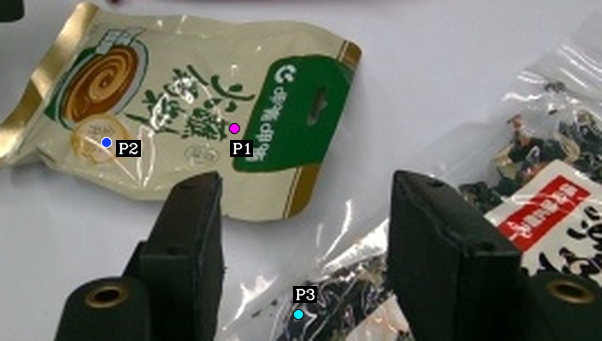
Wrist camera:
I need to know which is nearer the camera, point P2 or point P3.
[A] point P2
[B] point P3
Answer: B
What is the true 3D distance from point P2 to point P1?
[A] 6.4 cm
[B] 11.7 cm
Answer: A
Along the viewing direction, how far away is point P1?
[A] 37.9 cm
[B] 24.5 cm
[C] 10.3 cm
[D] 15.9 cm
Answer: B
